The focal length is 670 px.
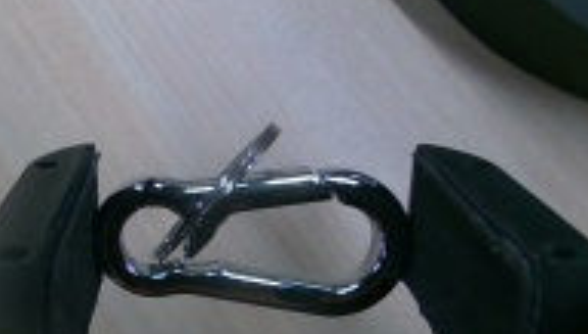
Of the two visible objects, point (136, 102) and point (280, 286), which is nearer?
point (280, 286)

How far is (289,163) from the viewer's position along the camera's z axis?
15.0 cm

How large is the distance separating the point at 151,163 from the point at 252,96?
2.7 cm

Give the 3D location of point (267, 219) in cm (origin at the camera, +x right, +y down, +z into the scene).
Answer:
(-0.6, 1.1, 14.8)

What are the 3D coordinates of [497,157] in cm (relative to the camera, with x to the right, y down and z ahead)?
(4.4, -0.2, 15.5)

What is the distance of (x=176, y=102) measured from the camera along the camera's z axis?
14.8cm

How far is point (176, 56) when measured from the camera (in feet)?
0.486

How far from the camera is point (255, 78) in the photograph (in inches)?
5.90

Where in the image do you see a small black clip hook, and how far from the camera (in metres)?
[252, 240], 0.148 metres

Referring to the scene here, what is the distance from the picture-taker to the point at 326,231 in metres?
0.149

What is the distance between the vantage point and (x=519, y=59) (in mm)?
153

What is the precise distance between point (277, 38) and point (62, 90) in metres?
0.050

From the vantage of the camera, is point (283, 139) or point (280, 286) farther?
point (283, 139)

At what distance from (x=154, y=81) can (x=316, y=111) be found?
37 millimetres

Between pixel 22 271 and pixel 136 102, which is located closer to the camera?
pixel 22 271

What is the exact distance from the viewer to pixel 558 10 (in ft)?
0.418

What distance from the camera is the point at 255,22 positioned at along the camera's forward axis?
15.1cm

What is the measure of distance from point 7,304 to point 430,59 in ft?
0.372
